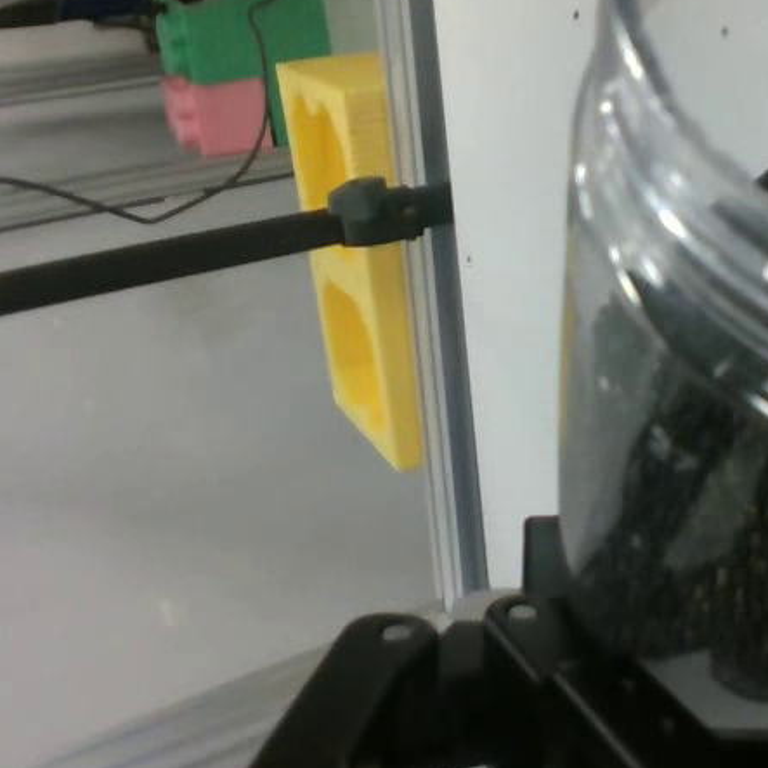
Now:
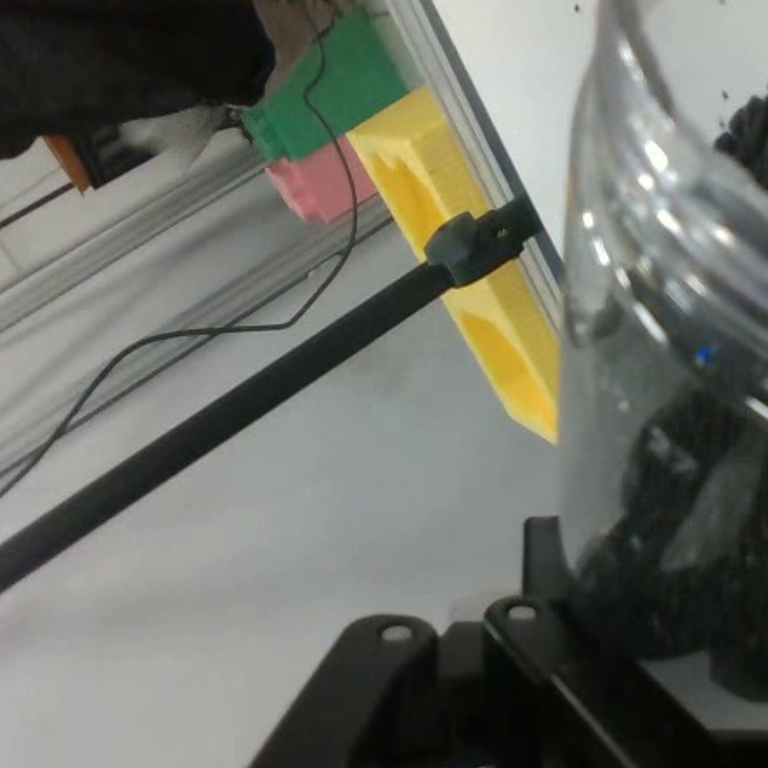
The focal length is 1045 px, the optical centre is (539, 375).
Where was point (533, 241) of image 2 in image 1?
[429, 233]
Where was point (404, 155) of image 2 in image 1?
[331, 104]
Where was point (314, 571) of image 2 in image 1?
[65, 491]
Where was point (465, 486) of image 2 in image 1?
[257, 458]
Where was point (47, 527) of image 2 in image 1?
out of view
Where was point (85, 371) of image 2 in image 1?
out of view
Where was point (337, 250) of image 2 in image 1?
[203, 187]
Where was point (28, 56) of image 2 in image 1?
out of view
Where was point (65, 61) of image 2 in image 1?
out of view
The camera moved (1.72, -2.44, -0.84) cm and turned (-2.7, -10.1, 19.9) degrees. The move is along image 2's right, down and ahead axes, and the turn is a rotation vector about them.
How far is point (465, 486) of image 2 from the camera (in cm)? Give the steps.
In image 1: (257, 458)
Lens distortion: small
With the camera's turn undone = (257, 458) rotated by (2.7, 10.1, -19.9) degrees = (480, 465)
Shift in y = 465 − 486 = -21 px
Pixels from centre = 465 − 375 = 90 px
Depth = (focal length × move down − pixels from centre × move ahead) / shift = (1045 × (-2.44) − 90 × (-0.84)) / (-21) = (-2549.8 − (-75.6)) / (-21) = -2474.2 / (-21) = 117.8 cm
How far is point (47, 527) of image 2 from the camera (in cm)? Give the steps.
In image 1: out of view, so can't triangulate
Depth by eye ≈ 53.0 cm
